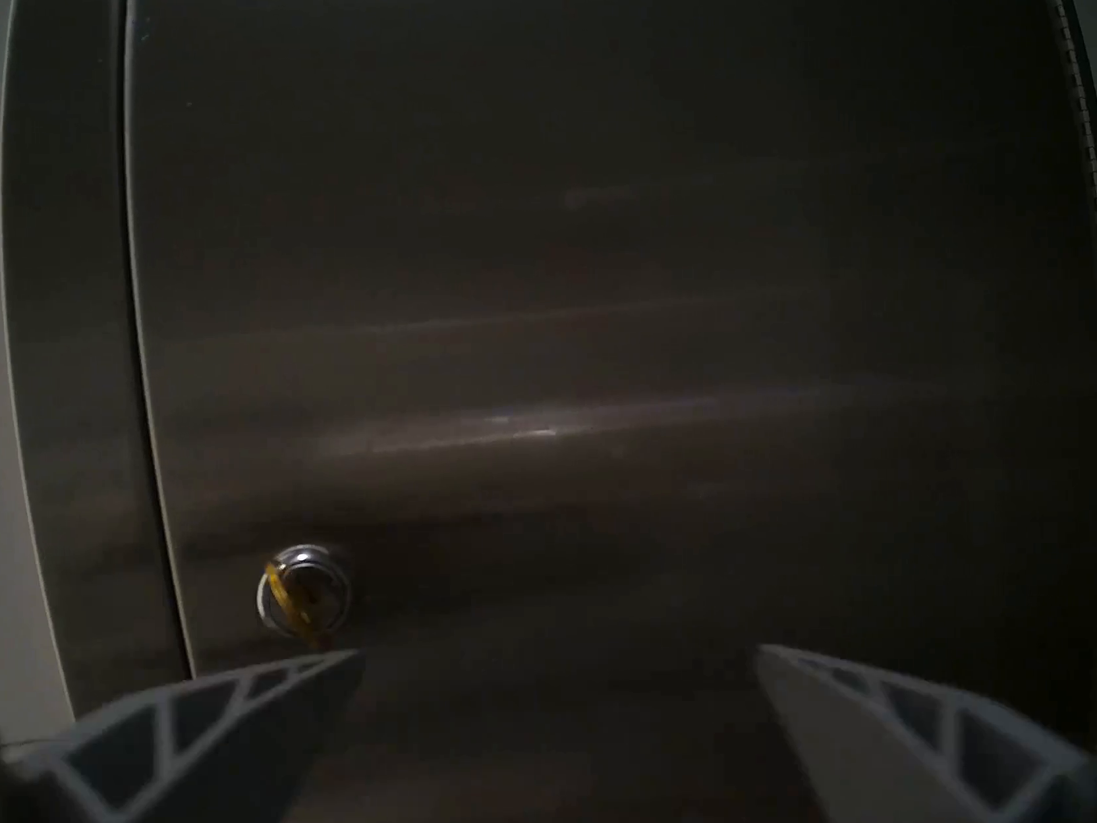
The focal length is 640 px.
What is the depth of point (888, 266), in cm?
20.2
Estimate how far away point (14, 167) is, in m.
0.11
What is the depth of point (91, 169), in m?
0.11
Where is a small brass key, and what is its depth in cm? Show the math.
Position in the image: (309, 603)
Endpoints: (288, 637), (322, 546)
Span in the image = sqrt((322 - 288)**2 + (637 - 546)**2) = 97 px
True span ~ 2.1 cm
Depth = focal length * true span / span in the image = 640 * 2.1 / 97 = 13.9 cm
